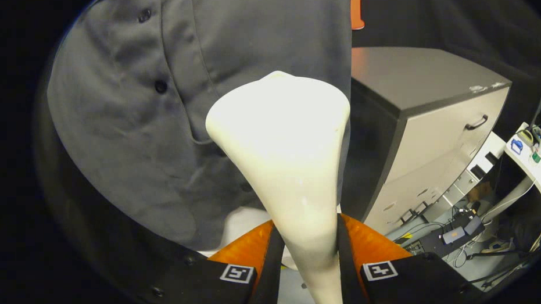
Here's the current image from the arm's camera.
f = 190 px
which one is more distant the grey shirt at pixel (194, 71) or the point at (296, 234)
grey shirt at pixel (194, 71)
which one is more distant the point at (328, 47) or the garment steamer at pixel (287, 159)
point at (328, 47)
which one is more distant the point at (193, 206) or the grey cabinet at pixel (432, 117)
point at (193, 206)
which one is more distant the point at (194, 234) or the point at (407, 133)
point at (194, 234)
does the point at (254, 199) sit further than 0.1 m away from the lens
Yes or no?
yes
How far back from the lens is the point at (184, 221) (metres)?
0.288
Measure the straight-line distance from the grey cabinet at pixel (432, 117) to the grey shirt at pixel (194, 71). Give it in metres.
0.313
